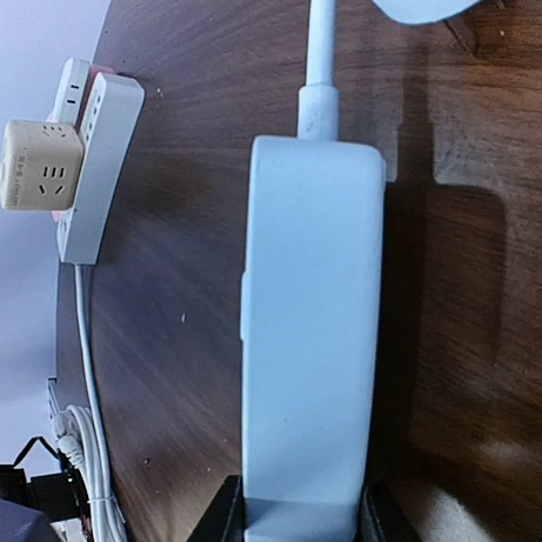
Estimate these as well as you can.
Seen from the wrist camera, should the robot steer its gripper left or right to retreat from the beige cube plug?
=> right
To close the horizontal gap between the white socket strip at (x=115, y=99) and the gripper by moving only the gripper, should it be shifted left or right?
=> left
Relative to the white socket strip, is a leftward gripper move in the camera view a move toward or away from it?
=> toward
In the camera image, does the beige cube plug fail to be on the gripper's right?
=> yes
